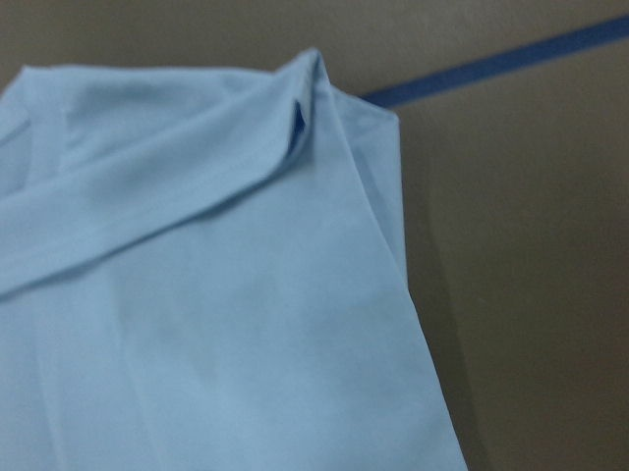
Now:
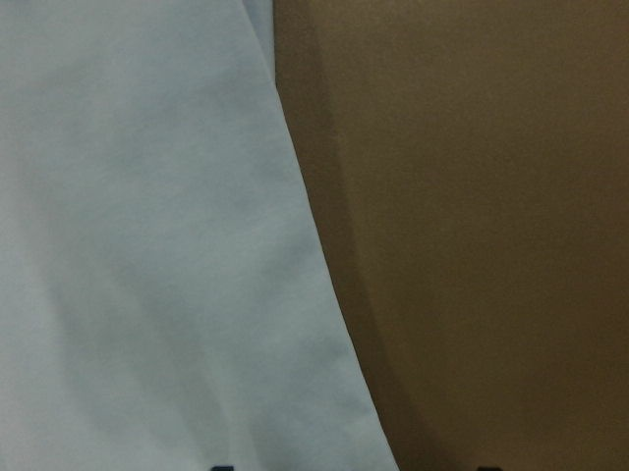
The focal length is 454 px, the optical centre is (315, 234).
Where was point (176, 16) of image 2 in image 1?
[328, 237]
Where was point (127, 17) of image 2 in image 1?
[290, 239]
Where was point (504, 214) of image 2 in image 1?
[604, 395]
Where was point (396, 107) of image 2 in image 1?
[508, 307]
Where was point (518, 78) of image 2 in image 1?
[608, 285]
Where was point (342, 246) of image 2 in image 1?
[469, 418]
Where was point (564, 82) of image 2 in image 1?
out of view
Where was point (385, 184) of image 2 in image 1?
[502, 369]
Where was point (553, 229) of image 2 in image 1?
out of view
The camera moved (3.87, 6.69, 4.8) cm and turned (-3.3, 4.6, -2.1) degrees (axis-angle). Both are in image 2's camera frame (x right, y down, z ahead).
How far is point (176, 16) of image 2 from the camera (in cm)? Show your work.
Match in image 1: (328, 237)
Lens distortion: small
Without the rotation = (328, 237) rotated by (3.3, -4.6, 2.1) degrees = (292, 211)
Shift in y = 211 − 16 = 195 px
Pixels from centre = 211 − 234 = -23 px
Depth = (focal length × move down − pixels from centre × move ahead) ÷ shift = (454 × 6.69 − (-23) × 4.8) ÷ 195 = (3037.26 − (-110.4)) ÷ 195 = 3147.66 ÷ 195 = 16.1 cm
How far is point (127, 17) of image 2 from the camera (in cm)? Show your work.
Match in image 1: (290, 239)
Lens distortion: small
Without the rotation = (290, 239) rotated by (3.3, -4.6, 2.1) degrees = (253, 211)
Shift in y = 211 − 17 = 194 px
Pixels from centre = 211 − 234 = -23 px
Depth = (focal length × move down − pixels from centre × move ahead) ÷ shift = (454 × 6.69 − (-23) × 4.8) ÷ 194 = (3037.26 − (-110.4)) ÷ 194 = 3147.66 ÷ 194 = 16.2 cm
